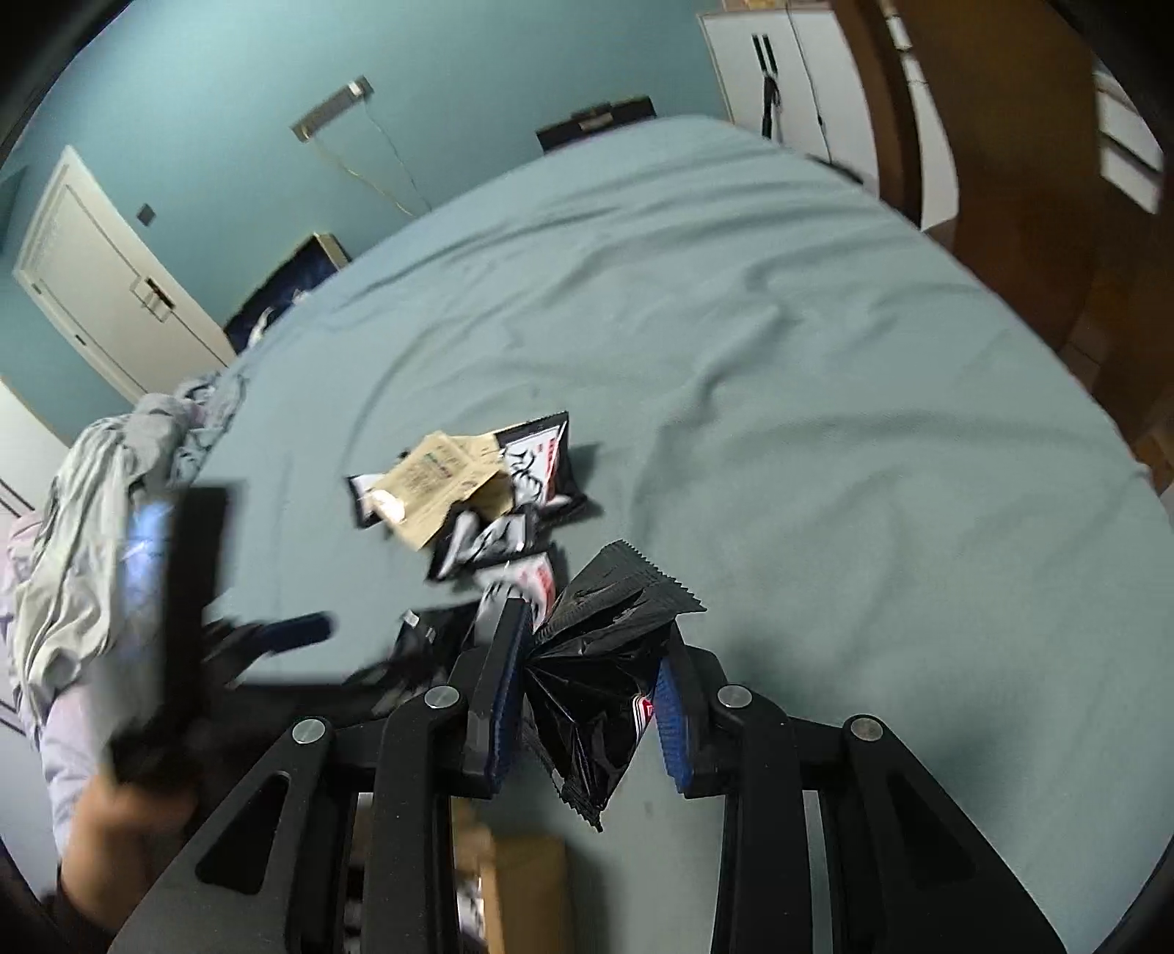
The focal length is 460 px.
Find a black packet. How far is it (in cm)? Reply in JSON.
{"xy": [536, 459], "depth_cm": 26.2}
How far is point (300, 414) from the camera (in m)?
0.494
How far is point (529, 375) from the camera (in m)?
0.344
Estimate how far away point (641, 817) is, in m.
0.166
